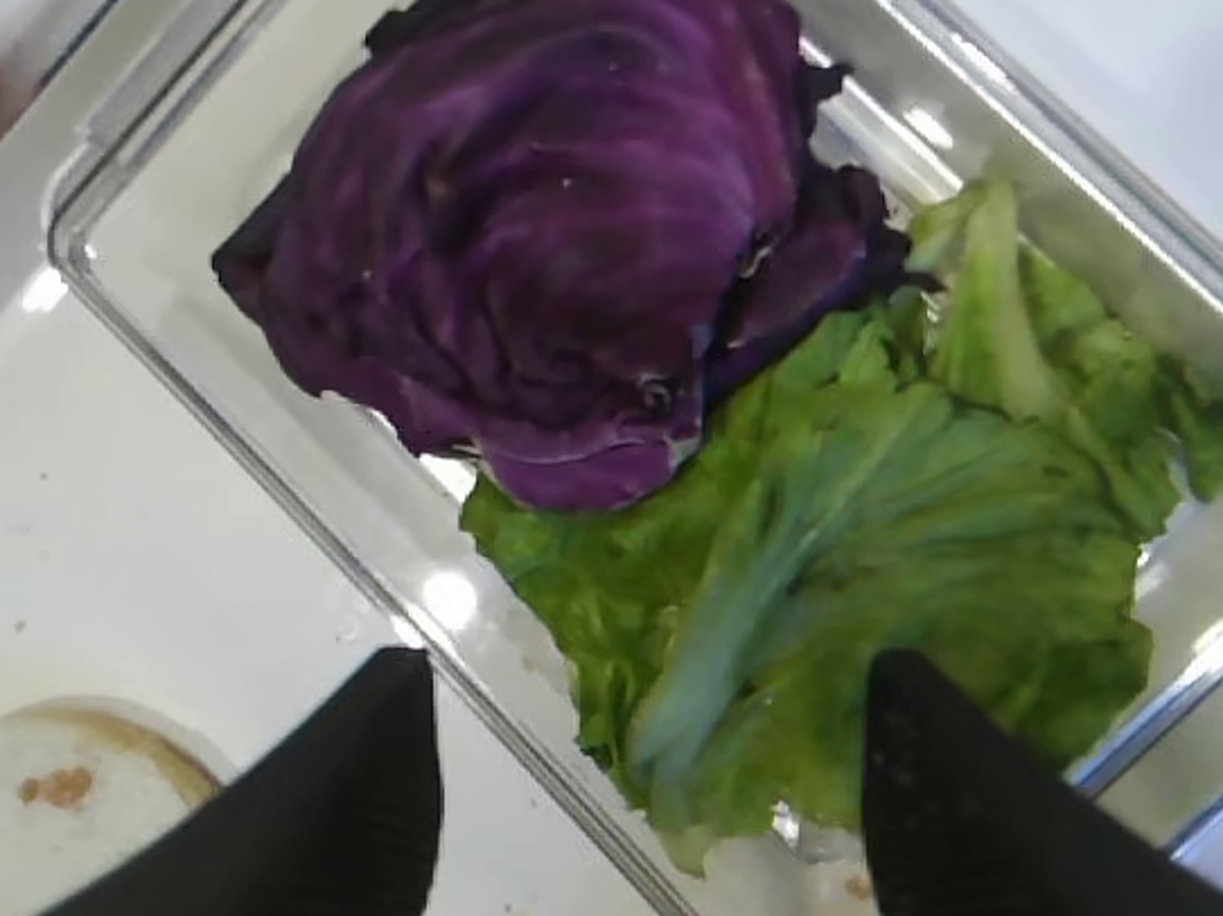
### After spinning the image half a turn, is the lettuce on the right-hand side?
no

### Would the right arm have the shorter reach to the lettuce, if arms stood at the photo's left and right edges?
yes

### If you spun the picture half a turn, which of the purple cabbage or the lettuce would sit lower in the frame?
the purple cabbage

